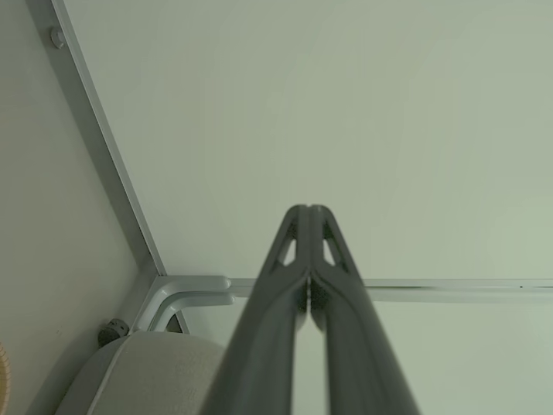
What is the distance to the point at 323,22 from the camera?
0.558m

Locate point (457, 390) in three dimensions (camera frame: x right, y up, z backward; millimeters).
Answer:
(553, -558, -1130)

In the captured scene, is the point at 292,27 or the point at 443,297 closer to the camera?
the point at 292,27

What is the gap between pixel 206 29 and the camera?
23.13 inches

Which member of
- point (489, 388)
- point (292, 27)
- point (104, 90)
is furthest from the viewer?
point (489, 388)

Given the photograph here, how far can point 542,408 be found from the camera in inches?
44.29

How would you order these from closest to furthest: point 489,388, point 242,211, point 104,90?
1. point 104,90
2. point 242,211
3. point 489,388

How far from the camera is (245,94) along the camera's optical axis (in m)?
0.646

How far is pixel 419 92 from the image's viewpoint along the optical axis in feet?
1.974

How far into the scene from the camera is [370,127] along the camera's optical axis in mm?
652

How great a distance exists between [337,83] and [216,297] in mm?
620

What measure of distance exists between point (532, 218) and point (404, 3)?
49.1 cm

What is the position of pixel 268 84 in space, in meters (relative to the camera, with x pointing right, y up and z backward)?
(-0.011, 0.207, -0.628)

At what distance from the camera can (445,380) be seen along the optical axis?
3.620 ft

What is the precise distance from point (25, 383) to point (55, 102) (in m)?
0.481

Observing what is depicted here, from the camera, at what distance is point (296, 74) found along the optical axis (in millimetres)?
614

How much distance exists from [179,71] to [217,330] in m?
0.733

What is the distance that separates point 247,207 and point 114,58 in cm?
36.4

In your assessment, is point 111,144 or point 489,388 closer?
point 111,144

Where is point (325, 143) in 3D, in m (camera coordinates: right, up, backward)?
(0.090, 0.117, -0.684)

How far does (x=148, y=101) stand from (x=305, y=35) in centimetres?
29.9

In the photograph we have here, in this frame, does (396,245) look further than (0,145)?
Yes

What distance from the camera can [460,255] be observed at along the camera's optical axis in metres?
0.811
